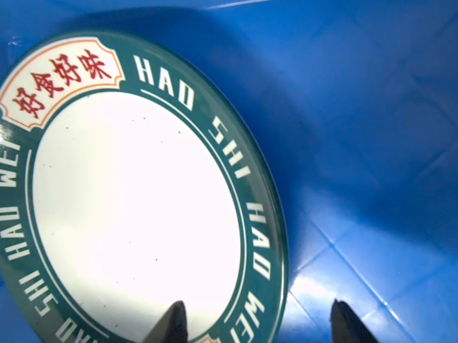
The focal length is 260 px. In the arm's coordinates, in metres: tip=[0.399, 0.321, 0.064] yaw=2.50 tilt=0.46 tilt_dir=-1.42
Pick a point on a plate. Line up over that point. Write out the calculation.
Plate: pixel (131, 200)
Going straight down, the gripper lands at: (274, 282)
Gap right in the image ≈ -0.088 m
Gap up in the image ≈ 0.026 m
Image right, in the arm's axes = (cos(yaw), sin(yaw)) = (cos(2.50), sin(2.50)) = (-0.801, 0.598)
Image up, in the arm's axes = (-sin(yaw), cos(yaw)) = (-0.598, -0.801)
Move = gap right × image right + gap up × image up = -0.088 × (-0.801, 0.598) + 0.026 × (-0.598, -0.801) = (0.055, -0.073) m
Goal = tip + move = (0.399, 0.321) + (0.055, -0.073) = (0.454, 0.248) m
Length of the move = √(0.055² + (-0.073)²) = 0.091 m
Lined up before the move (within 0.02 m)? 0.091 ≥ 0.02, so no
